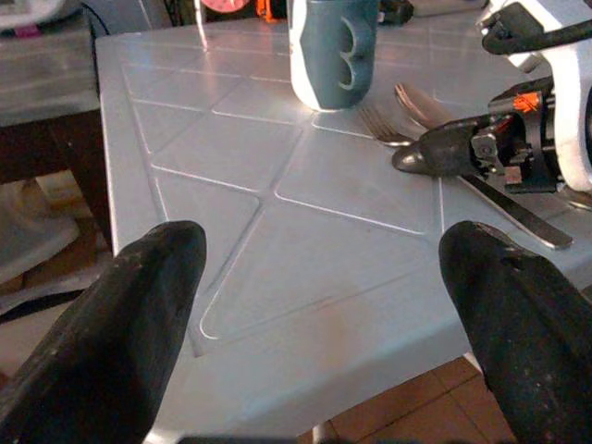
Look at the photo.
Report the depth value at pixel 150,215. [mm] 227 millimetres.
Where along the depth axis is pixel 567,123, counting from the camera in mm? 170 millimetres.
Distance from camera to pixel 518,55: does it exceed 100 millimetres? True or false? True.
